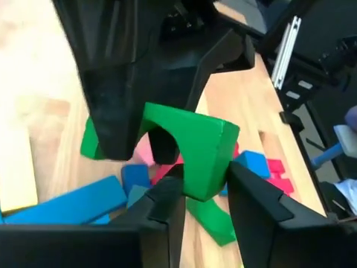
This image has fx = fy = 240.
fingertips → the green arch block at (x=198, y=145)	30 mm
